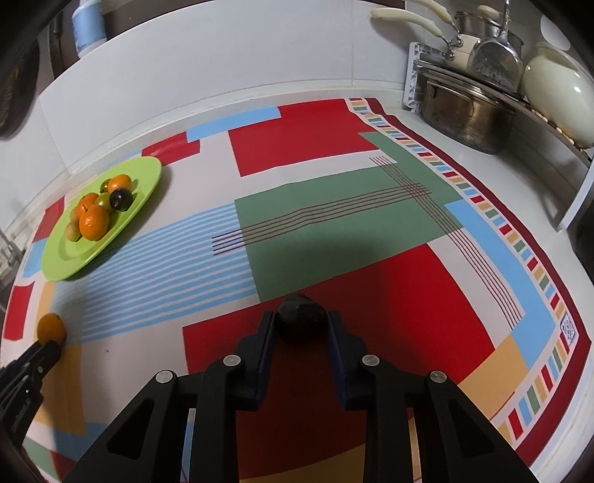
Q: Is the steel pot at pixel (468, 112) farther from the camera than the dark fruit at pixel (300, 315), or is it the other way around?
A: The steel pot
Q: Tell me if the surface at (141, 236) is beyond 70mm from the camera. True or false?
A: True
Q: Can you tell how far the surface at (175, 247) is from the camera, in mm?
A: 170mm
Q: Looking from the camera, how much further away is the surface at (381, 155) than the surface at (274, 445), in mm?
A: 160mm
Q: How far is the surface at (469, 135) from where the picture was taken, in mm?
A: 273mm
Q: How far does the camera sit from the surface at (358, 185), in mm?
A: 207mm
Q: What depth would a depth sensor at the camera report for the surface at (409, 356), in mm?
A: 111mm
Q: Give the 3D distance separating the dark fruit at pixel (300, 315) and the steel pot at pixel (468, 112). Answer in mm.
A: 410mm
